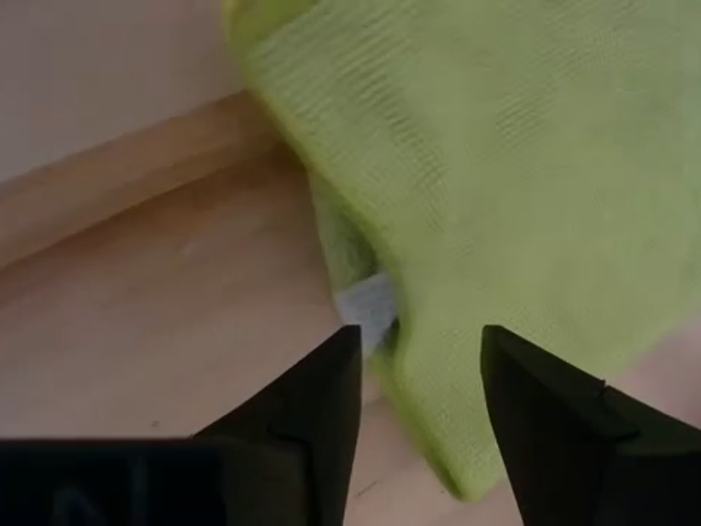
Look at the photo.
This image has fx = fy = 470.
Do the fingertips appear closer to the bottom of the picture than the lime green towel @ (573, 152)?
Yes
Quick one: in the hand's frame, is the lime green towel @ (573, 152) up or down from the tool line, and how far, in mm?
Up 39 mm
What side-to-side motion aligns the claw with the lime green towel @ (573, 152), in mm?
Right 48 mm
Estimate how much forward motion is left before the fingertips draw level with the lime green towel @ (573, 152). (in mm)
51 mm
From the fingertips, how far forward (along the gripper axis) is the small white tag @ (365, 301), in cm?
1.5 cm
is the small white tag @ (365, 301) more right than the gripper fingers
No
